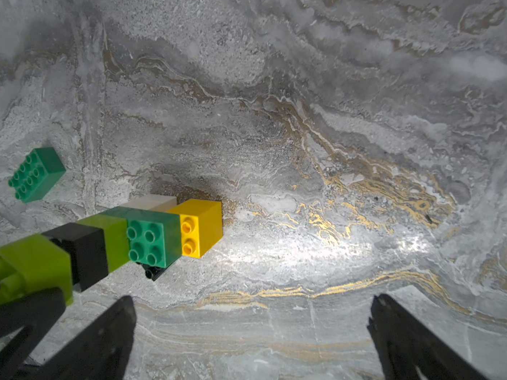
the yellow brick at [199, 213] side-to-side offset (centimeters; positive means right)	-4.7
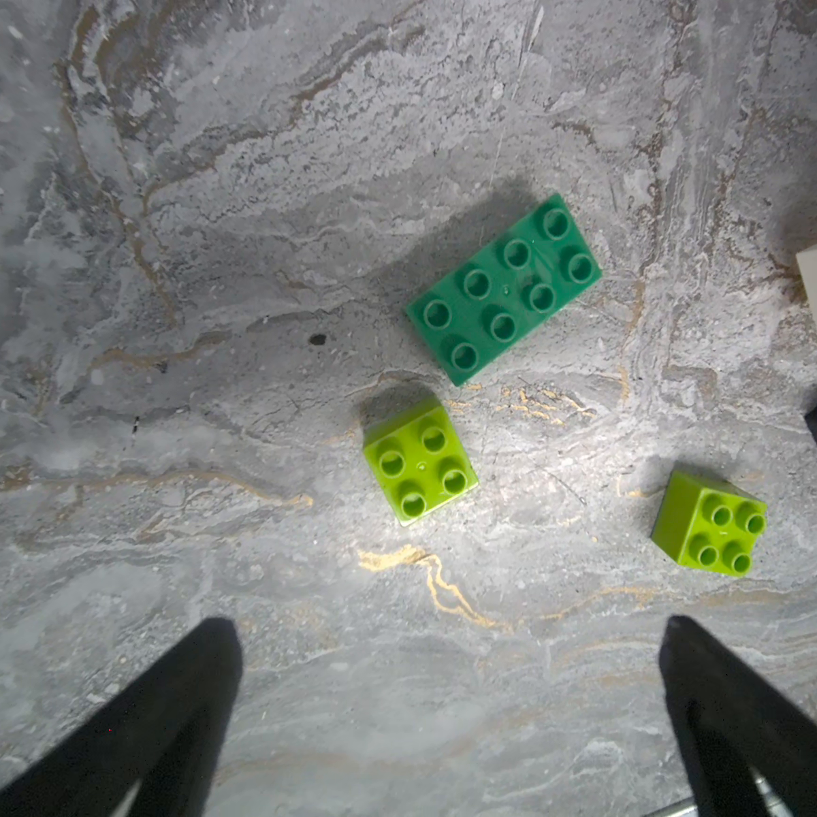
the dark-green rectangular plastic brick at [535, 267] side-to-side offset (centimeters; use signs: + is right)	2.7
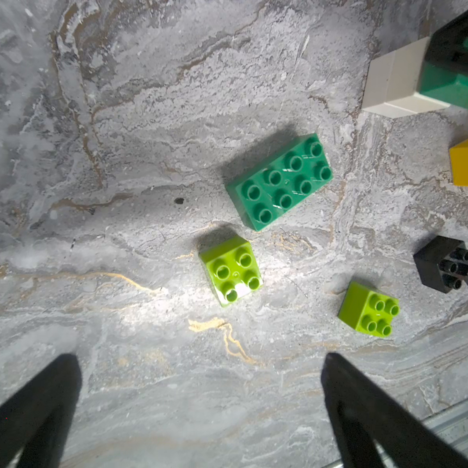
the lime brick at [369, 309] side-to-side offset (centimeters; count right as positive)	12.5
